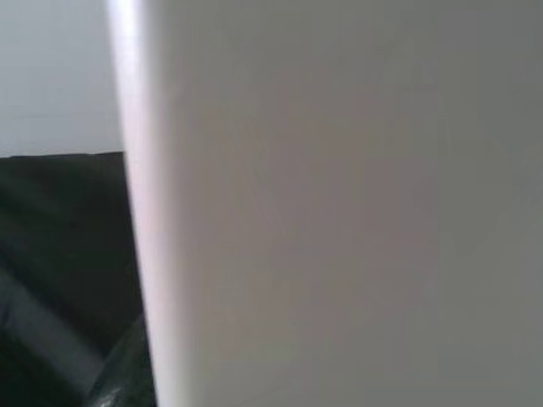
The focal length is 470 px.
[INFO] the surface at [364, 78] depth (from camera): 4.9 cm
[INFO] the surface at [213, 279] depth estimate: 5.9 cm
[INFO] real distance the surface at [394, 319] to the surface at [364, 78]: 2.9 cm
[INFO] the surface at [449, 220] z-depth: 5.2 cm
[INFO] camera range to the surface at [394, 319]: 5.7 cm
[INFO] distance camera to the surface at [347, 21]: 4.8 cm
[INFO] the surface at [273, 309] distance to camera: 5.9 cm
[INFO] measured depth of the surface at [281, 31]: 4.8 cm
